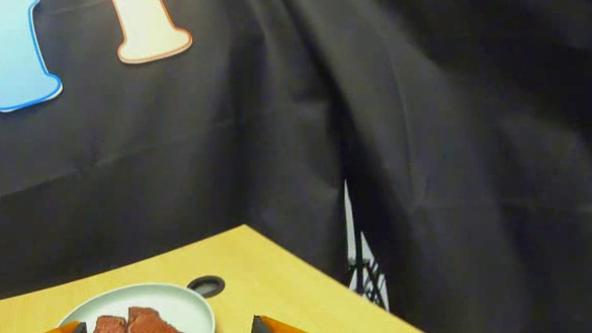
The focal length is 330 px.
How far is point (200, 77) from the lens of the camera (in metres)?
0.612

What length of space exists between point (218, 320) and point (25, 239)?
0.402 metres

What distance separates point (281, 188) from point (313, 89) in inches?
9.88

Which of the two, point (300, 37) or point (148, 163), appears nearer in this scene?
point (148, 163)

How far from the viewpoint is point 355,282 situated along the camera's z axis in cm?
86.0

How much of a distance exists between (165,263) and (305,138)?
1.327 feet

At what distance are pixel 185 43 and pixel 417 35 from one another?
482 mm

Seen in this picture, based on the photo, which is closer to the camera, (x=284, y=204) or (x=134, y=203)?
(x=134, y=203)

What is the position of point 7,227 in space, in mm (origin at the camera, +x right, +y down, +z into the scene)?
(-490, 119, 394)

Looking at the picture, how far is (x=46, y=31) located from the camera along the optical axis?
0.433 m

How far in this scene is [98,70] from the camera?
1.646ft

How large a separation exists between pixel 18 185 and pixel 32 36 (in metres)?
0.330

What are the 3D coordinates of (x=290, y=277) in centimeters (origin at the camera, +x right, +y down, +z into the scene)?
(0.1, 16.5, 41.7)

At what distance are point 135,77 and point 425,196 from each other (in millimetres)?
619

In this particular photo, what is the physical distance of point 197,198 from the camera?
24.28 inches

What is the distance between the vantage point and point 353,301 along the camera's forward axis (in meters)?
0.357

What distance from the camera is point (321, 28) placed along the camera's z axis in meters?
0.664

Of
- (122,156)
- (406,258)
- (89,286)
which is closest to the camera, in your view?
(89,286)

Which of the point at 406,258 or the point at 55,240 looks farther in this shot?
the point at 406,258

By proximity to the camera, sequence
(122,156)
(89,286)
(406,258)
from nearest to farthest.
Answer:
(89,286) < (122,156) < (406,258)

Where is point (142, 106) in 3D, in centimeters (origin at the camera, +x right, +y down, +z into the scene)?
(-27.8, -13.2, 55.1)

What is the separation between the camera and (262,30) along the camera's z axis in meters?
0.673

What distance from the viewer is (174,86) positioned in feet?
1.922
